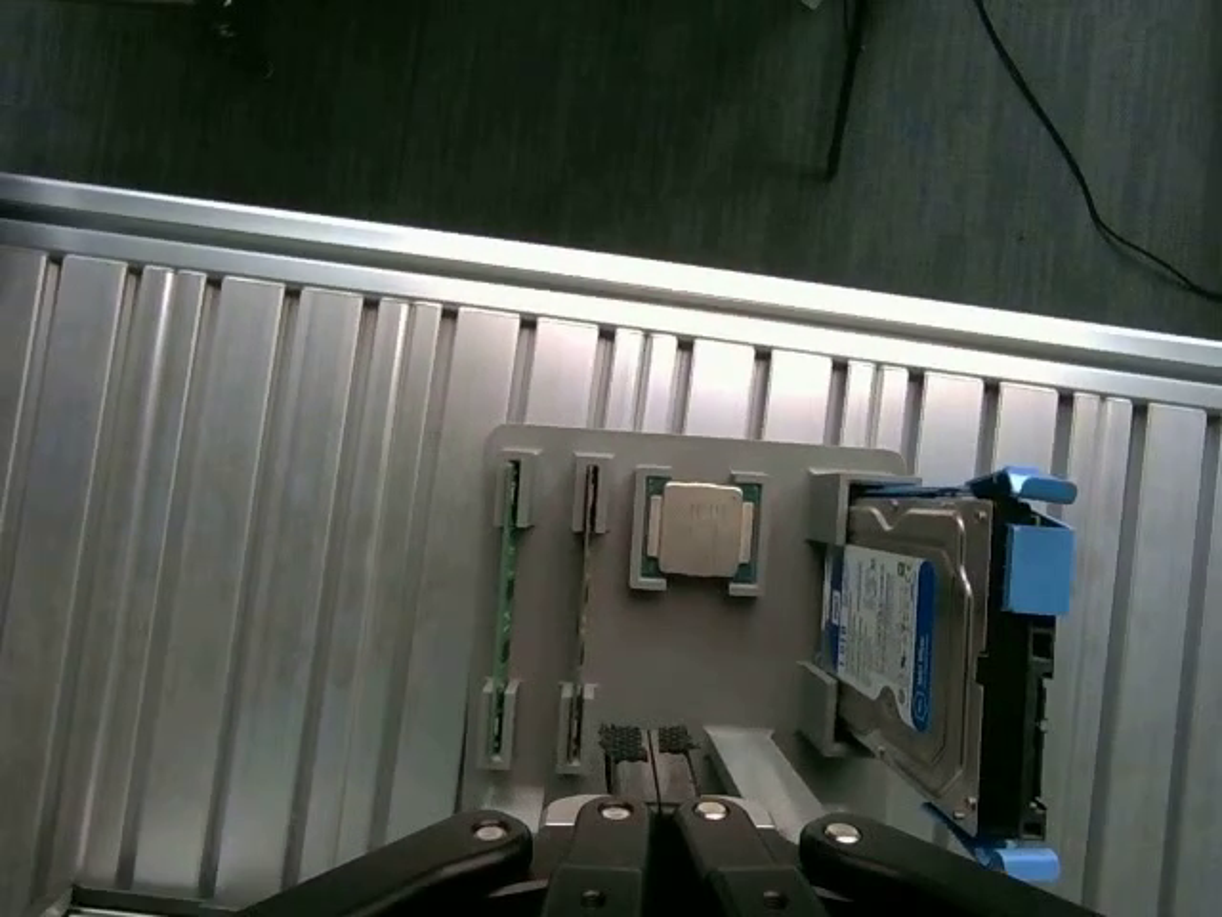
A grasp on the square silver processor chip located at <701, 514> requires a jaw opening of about 38 millimeters.
